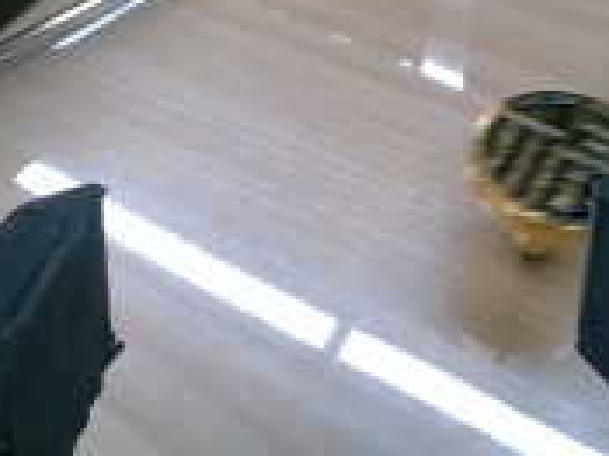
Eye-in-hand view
### Could you figure out which of the spot at (304, 409) and the spot at (596, 276) is farther away? Tell me briefly.
Probably the spot at (304, 409).

### Could you figure out which of the spot at (558, 85) and the spot at (349, 363) is farther away? Tell me briefly.
Probably the spot at (558, 85).

### Could you figure out which of the spot at (280, 26) and the spot at (360, 402) is farther away? Tell me briefly.
Probably the spot at (280, 26).

